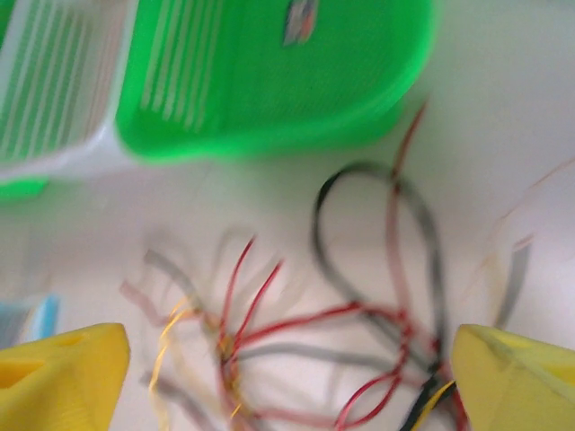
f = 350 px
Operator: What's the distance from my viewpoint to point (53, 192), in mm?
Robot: Around 516 millimetres.
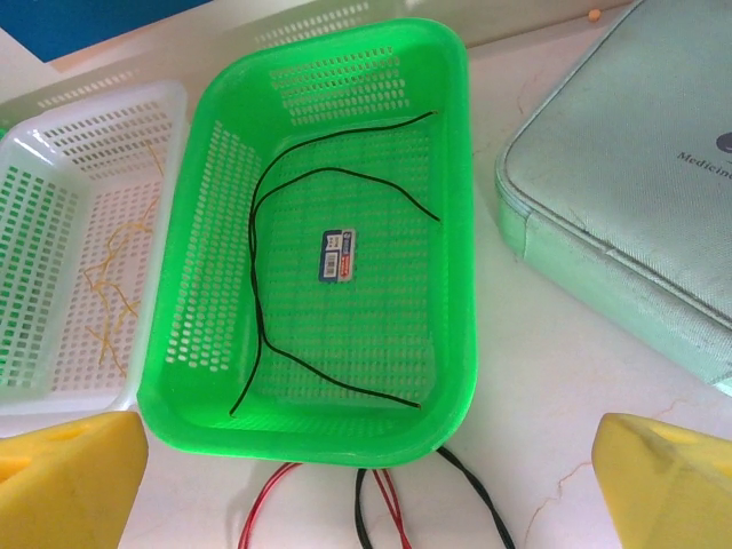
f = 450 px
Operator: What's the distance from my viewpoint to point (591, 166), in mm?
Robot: Around 309 millimetres.
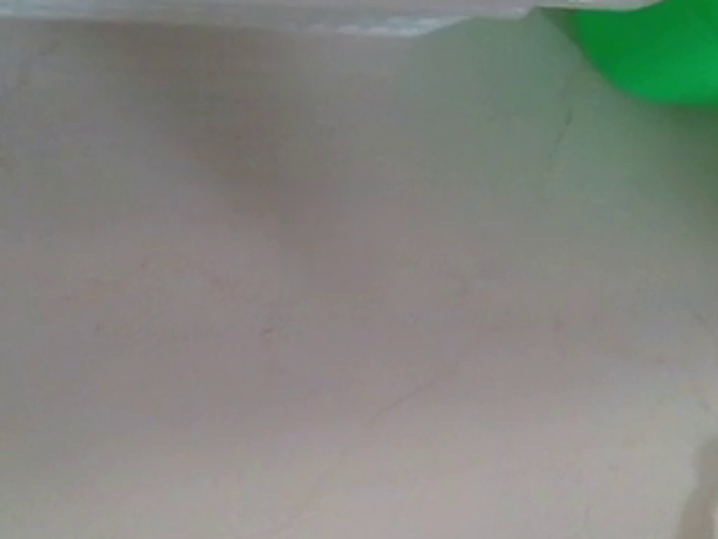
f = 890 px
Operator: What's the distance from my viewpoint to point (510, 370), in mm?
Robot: Around 307 millimetres.
